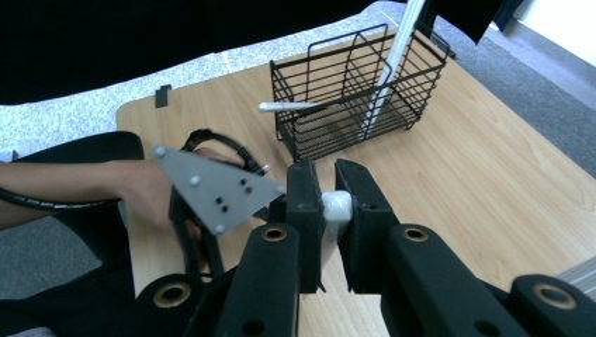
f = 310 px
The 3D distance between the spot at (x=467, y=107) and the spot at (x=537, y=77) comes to 136.2 centimetres.
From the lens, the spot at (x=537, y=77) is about 147.2 centimetres away.
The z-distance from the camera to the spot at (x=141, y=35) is 122.0 centimetres.
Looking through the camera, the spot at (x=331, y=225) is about 8.6 centimetres away.
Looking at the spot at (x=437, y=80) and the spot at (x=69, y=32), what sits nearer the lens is the spot at (x=437, y=80).
